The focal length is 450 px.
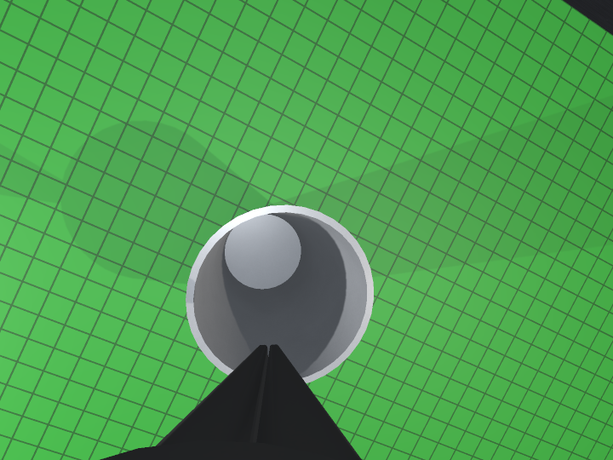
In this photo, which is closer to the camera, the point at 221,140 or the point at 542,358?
the point at 221,140

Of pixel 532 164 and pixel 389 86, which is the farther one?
pixel 532 164

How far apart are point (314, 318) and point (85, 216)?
0.155 m

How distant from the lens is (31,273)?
0.900 ft

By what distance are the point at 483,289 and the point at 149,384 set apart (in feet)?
0.795

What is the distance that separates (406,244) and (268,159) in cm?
11.2

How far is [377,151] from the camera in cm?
30.1

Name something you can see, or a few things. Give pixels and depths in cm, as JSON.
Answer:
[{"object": "cup", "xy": [280, 290], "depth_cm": 28.9}]

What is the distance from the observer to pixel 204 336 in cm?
18.9

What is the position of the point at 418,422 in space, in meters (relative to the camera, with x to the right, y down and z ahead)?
(0.084, 0.144, 0.335)

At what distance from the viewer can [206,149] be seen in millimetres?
282

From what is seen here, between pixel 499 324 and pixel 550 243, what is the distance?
0.232 feet

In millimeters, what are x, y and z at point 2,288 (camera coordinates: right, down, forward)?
(-184, 35, 273)

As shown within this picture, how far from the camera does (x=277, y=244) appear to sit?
0.965 feet

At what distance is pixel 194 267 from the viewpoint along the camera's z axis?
18.1 centimetres

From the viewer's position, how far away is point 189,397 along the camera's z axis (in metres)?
0.302

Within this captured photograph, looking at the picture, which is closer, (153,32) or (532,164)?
(153,32)

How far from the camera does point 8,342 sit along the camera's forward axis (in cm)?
27.8
